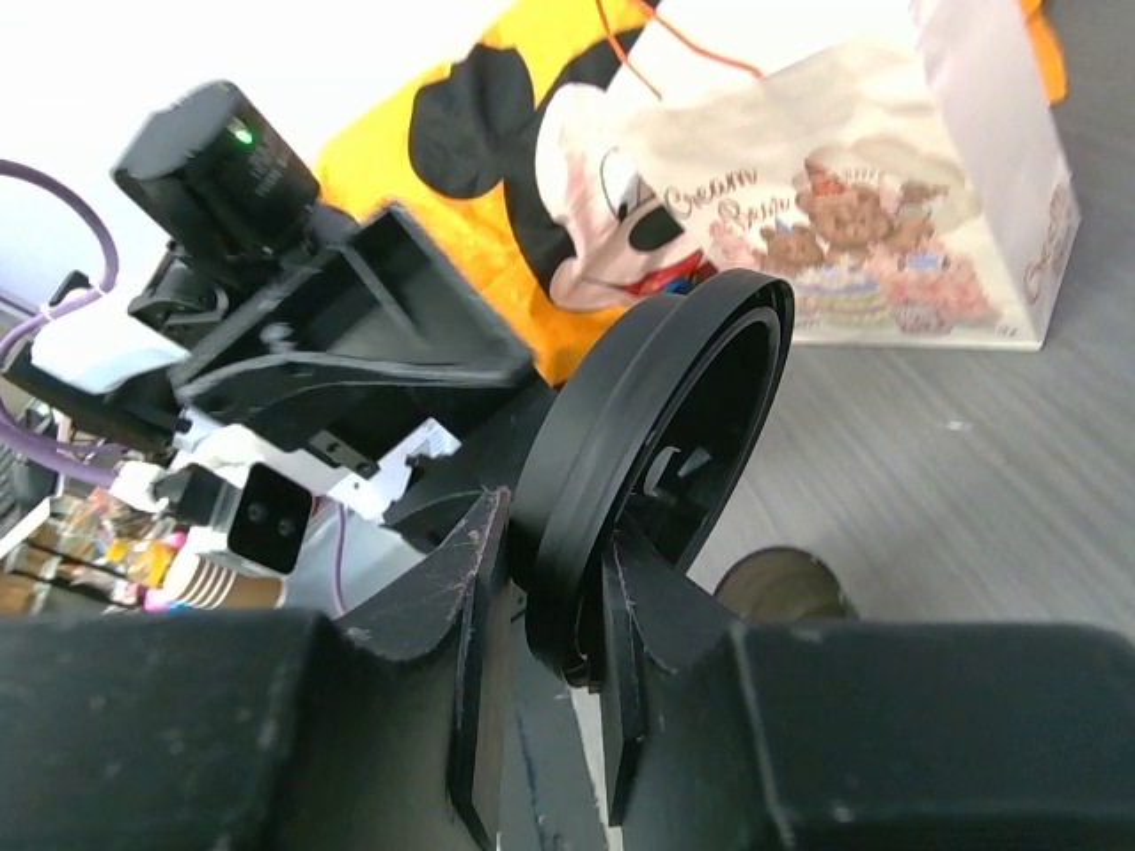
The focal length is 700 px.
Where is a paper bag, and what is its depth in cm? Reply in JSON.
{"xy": [861, 151], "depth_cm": 39.1}
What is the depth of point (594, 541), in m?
0.109
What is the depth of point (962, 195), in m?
0.383
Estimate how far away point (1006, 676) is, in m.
0.032
